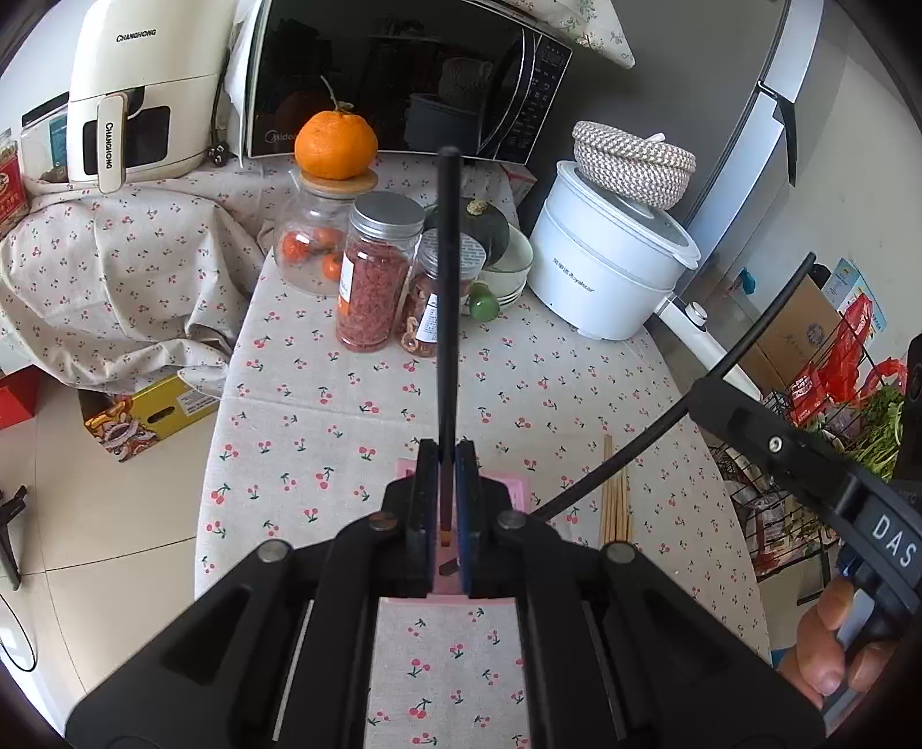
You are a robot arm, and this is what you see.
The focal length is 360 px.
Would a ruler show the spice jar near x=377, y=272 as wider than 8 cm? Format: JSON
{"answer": false}
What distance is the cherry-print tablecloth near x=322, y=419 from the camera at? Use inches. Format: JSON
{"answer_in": 11.2}
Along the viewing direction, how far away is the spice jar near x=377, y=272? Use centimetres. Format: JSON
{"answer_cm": 27.1}
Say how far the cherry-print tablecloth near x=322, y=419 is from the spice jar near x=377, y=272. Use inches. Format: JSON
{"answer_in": 5.1}
